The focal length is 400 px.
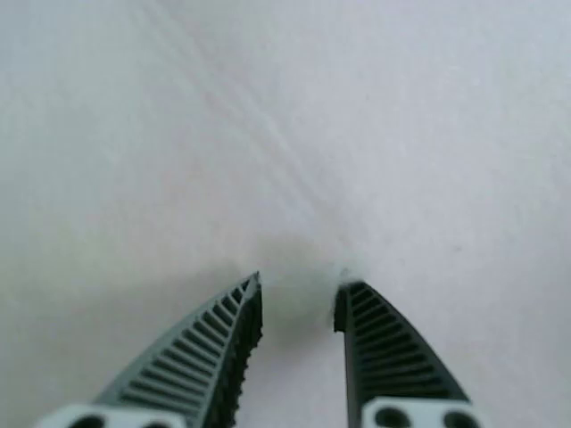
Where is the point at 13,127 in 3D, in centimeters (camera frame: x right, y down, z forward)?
(-9.9, -3.1, 15.2)

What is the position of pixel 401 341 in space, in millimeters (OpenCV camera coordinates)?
(30, 32, 100)

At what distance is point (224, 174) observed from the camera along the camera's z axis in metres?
0.152

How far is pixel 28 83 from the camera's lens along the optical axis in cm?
15.2

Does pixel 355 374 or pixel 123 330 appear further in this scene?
pixel 123 330

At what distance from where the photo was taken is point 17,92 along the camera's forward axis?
15.2 cm

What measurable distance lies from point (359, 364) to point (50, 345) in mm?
120

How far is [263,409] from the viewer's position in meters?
0.153

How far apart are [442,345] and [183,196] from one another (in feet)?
0.367

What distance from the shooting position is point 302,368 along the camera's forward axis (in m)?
0.152

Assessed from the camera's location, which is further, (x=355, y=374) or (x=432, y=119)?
(x=432, y=119)

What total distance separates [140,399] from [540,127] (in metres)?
0.160

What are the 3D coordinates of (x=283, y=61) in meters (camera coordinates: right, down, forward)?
(0.002, -0.055, 0.151)

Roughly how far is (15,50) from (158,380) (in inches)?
5.43

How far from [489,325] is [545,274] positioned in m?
0.028

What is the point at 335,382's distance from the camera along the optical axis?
0.152 m

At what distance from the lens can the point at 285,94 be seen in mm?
151

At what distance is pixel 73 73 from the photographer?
0.499 feet

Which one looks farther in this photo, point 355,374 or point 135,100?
point 135,100

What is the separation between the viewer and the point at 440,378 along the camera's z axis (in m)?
0.086

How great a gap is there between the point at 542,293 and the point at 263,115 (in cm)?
12.4
